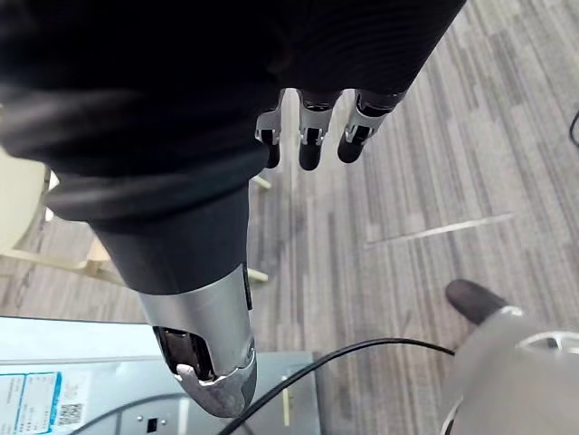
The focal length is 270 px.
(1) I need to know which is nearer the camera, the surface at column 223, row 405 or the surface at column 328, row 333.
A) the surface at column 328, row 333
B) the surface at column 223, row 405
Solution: B
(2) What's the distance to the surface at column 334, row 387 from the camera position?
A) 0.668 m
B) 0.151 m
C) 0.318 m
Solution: A
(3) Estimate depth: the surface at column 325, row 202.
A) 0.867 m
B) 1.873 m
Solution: A
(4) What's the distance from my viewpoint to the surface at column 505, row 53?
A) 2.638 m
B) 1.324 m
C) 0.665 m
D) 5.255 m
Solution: C
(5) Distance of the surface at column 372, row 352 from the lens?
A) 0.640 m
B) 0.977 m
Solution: A
